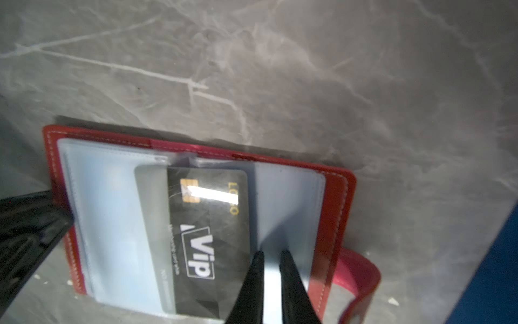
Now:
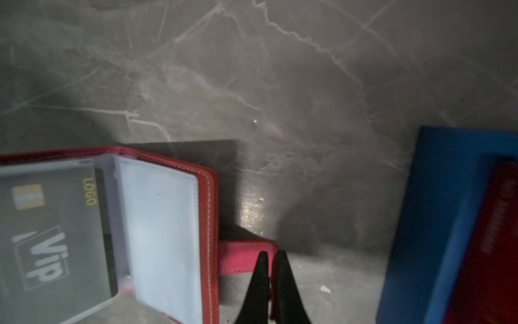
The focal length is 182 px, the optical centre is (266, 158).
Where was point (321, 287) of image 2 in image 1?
[389, 300]
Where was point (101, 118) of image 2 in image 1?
[152, 84]
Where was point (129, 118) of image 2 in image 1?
[192, 90]
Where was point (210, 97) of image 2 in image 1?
[310, 79]
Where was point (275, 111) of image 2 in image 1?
[389, 108]
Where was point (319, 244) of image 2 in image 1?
[399, 257]
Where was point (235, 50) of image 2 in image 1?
[358, 25]
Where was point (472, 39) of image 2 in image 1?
out of view
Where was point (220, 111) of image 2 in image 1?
[319, 98]
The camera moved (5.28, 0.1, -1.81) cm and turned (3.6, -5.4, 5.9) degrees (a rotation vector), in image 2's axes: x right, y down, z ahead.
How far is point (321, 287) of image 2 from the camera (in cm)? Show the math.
Match in image 1: (389, 300)
Lens distortion: small, but non-square pixels can throw off triangulation
Depth by eye ~ 10.8 cm
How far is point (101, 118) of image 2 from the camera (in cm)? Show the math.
Match in image 1: (152, 84)
Lens distortion: small, but non-square pixels can throw off triangulation
Depth by eye ~ 11.1 cm
